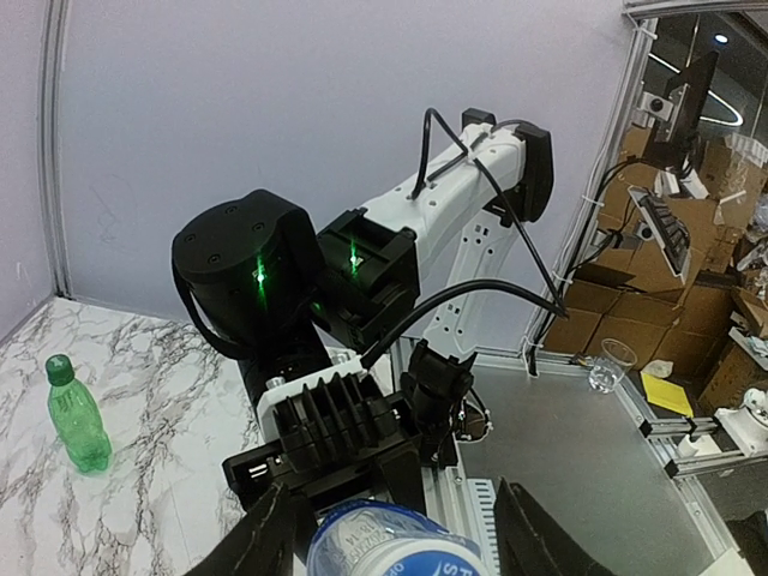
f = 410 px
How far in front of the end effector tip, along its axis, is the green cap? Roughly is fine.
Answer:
19 cm
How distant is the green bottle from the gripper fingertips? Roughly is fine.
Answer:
42 cm
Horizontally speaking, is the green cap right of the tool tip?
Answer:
nope
